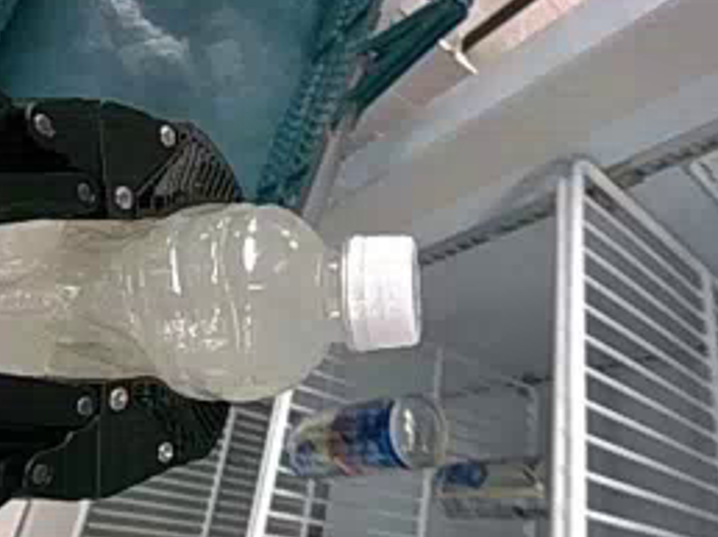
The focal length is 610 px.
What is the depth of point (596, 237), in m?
0.348
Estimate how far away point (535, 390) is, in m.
0.715
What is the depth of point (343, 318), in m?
0.158
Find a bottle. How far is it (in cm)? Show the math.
Location: (207, 299)
Edge pixels: (175, 215), (175, 388)
Size in pixels = 388 − 215 = 173 px
True size ≈ 4.1 cm
Distance from the camera = focal length × true size ÷ size in pixels = 610 × 4.1 ÷ 173 = 14.5 cm
